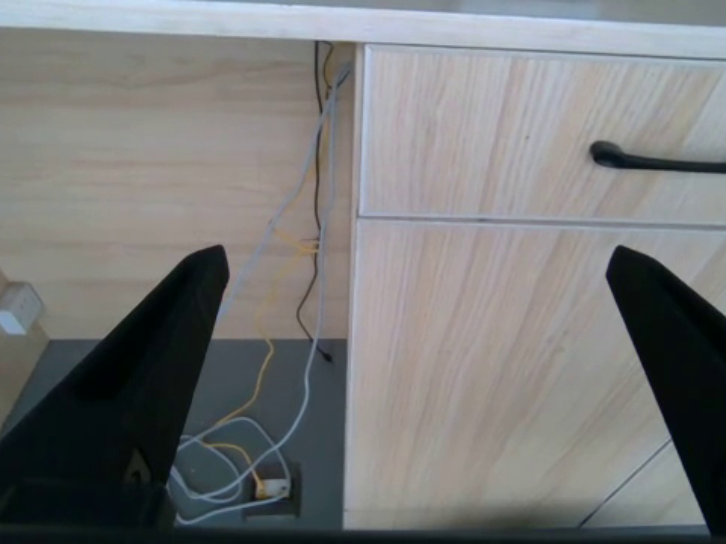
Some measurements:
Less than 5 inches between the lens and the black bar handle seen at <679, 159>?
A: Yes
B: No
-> B: No
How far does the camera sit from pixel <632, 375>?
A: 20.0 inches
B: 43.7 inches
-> A: 20.0 inches
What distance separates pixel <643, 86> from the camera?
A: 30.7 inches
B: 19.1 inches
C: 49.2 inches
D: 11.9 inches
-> D: 11.9 inches
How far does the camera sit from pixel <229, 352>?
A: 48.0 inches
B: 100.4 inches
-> A: 48.0 inches
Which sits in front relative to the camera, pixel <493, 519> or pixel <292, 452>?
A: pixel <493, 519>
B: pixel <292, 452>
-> A: pixel <493, 519>
